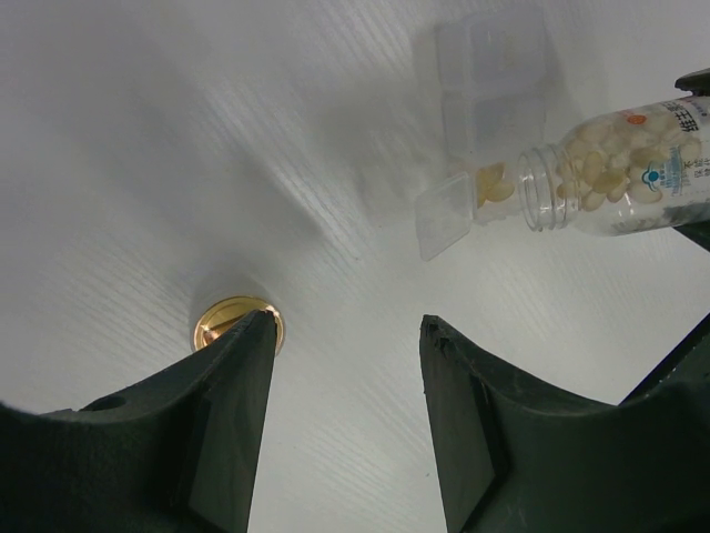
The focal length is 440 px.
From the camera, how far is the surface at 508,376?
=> Approximately 90 millimetres
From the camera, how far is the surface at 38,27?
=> Approximately 136 millimetres
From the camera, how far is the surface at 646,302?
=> Approximately 300 millimetres
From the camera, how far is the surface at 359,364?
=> Approximately 225 millimetres
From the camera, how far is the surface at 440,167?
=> Approximately 205 millimetres
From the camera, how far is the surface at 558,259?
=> Approximately 254 millimetres
